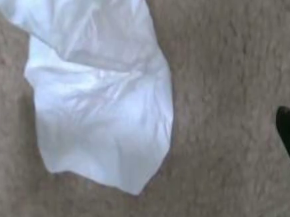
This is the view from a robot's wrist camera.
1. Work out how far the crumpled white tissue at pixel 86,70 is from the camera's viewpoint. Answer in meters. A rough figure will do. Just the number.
0.13
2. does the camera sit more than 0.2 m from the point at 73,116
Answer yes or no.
no
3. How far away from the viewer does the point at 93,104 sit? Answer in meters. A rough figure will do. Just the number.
0.13
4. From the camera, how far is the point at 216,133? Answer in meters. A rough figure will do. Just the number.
0.14
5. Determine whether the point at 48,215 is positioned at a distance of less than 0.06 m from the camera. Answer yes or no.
no
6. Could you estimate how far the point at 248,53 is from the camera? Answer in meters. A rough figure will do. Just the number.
0.14
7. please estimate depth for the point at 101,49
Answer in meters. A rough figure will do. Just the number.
0.13
